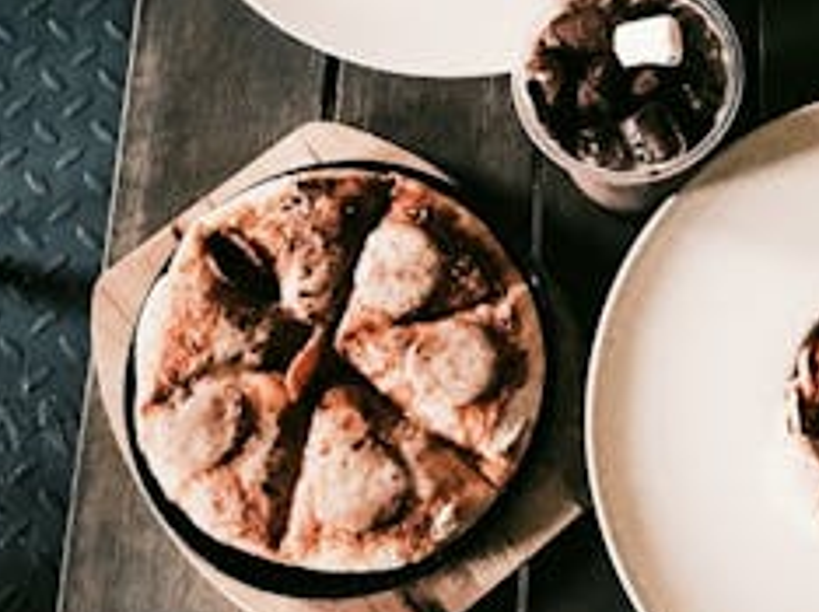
The z-distance from the camera to the cooked food @ (x=337, y=372) is 1.24 m.
The estimated width of the cooked food @ (x=337, y=372) is 0.19 m.
